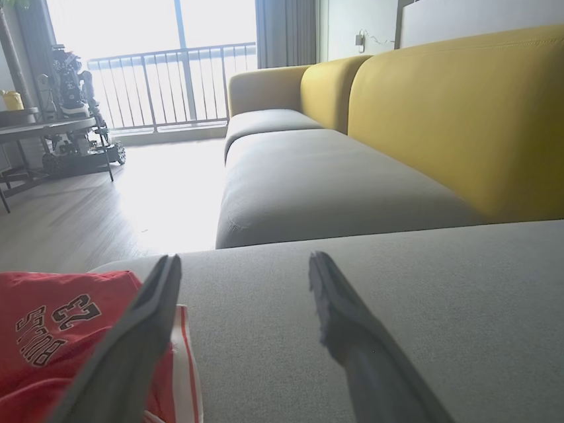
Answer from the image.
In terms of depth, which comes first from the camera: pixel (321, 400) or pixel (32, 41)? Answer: Pixel (321, 400).
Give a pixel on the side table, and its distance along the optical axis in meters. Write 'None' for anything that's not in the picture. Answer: (32, 135), 1.69 m
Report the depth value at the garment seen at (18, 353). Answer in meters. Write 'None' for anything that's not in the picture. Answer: 0.21 m.
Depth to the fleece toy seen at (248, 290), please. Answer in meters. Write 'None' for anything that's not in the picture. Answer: None
